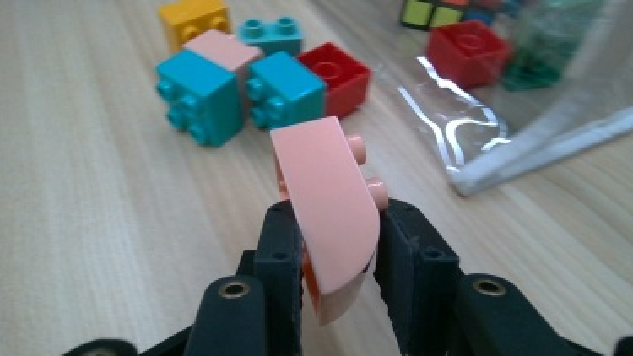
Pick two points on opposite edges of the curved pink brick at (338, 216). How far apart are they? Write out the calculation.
True size ≈ 4.8 cm
Opposite edges: (314, 120), (357, 287)
Size in pixels = √((357 − 314)² + (287 − 120)²) = 172 px
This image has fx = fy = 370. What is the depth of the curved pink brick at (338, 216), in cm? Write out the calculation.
Depth = focal length × true size ÷ size in pixels = 370 × 4.8 ÷ 172 = 10.3 cm
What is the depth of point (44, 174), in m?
0.164
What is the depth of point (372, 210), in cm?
9.2
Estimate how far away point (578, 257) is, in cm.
14.9
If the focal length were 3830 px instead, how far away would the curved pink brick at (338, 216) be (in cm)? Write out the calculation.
Depth = focal length × true size ÷ size in pixels = 3830 × 4.8 ÷ 172 = 106.9 cm
